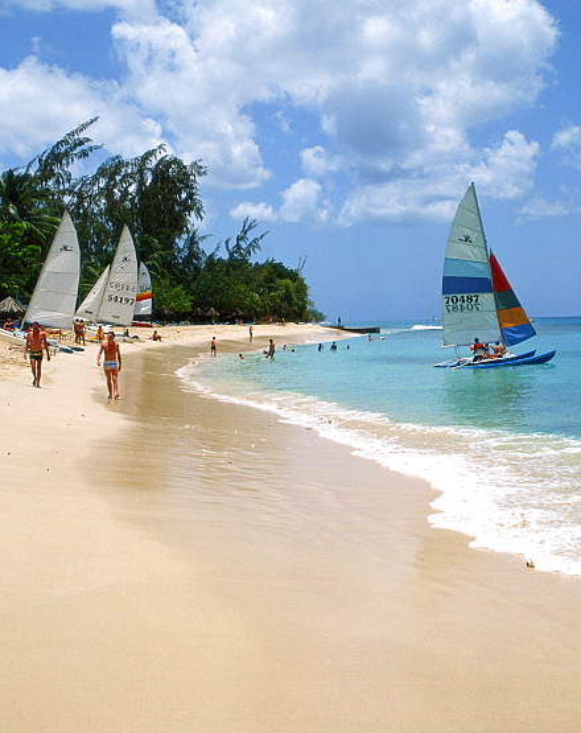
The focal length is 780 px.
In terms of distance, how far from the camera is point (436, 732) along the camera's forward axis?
3.53m

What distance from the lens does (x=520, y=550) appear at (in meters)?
6.91

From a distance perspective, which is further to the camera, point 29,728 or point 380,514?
point 380,514

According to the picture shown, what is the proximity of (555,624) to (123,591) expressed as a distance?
2.81 metres

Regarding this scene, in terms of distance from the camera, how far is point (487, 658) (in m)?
4.47

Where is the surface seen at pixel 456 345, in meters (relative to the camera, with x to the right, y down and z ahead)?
(7.19, -0.93, 33.36)

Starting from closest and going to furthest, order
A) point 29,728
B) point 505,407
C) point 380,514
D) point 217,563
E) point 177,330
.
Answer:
point 29,728 → point 217,563 → point 380,514 → point 505,407 → point 177,330

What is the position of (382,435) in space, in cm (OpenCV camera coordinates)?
(178, 131, 1497)

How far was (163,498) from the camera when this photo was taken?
331 inches

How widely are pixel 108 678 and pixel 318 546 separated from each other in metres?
3.22

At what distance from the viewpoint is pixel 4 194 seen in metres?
48.5

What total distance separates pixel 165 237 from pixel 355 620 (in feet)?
225

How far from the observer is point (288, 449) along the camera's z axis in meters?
12.7

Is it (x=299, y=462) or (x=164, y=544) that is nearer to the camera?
(x=164, y=544)

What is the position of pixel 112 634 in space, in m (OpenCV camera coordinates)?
(-0.97, 1.47, 4.38)

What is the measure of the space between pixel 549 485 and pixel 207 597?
19.8 ft

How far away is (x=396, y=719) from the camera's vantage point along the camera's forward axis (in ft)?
11.9

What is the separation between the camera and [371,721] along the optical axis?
142 inches

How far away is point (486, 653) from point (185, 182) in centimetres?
7019

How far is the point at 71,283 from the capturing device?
2789cm

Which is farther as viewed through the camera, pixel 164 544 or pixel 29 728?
pixel 164 544

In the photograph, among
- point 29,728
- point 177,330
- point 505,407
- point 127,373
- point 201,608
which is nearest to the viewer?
point 29,728

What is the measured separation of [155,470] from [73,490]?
191cm
